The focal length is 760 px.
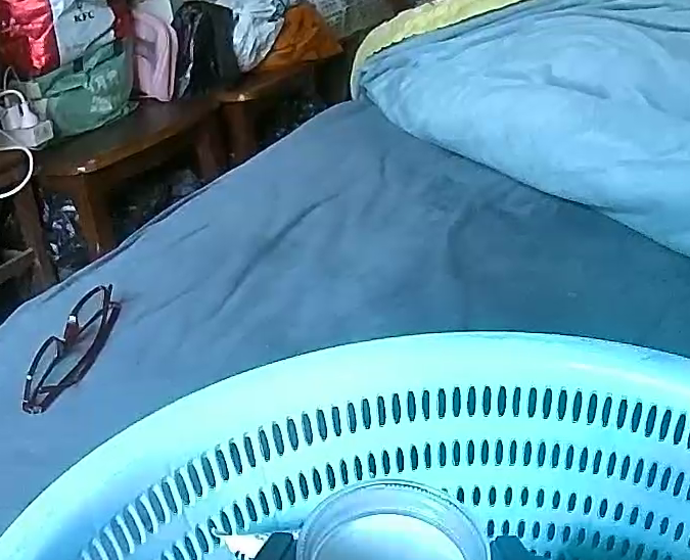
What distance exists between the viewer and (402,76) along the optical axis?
0.96m

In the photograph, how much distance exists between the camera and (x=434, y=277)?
59.9 centimetres

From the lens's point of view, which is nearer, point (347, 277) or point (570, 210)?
point (347, 277)

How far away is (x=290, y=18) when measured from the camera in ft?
5.61

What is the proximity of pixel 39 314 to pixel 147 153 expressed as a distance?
860mm

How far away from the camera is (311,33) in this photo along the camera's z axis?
176.0 cm

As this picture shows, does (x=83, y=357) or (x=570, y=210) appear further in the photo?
(x=570, y=210)

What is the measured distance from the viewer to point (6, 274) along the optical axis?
1334 millimetres

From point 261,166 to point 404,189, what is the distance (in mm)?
182

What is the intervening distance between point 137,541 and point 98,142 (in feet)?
3.98

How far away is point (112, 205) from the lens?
136.8 cm

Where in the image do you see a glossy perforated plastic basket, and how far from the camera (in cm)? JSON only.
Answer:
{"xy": [594, 418], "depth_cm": 31.9}

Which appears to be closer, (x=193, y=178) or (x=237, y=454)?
(x=237, y=454)

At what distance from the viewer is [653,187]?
630mm

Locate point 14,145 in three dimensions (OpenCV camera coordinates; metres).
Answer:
(-0.575, -0.245, 1.238)

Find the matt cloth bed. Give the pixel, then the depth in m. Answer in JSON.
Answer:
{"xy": [389, 234], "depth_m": 0.676}

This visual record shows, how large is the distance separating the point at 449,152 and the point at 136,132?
2.509 ft

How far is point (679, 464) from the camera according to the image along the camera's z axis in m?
0.30

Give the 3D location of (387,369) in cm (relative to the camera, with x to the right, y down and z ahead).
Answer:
(1.8, 3.7, 32.0)
